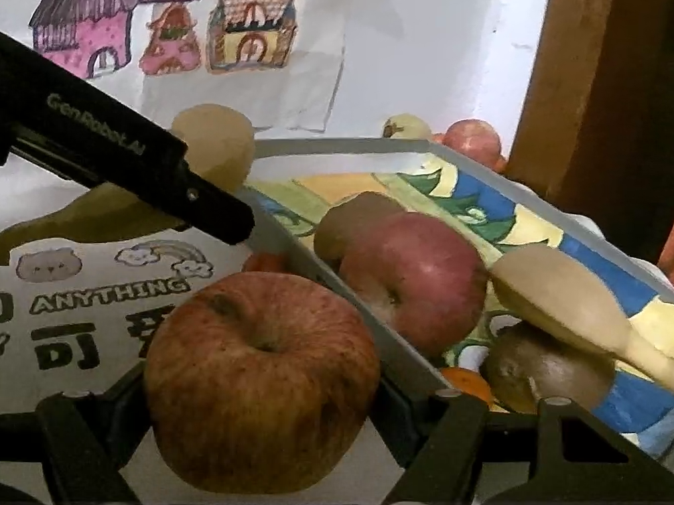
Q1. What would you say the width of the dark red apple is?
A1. 0.045 metres.

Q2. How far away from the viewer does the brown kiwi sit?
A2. 0.179 metres.

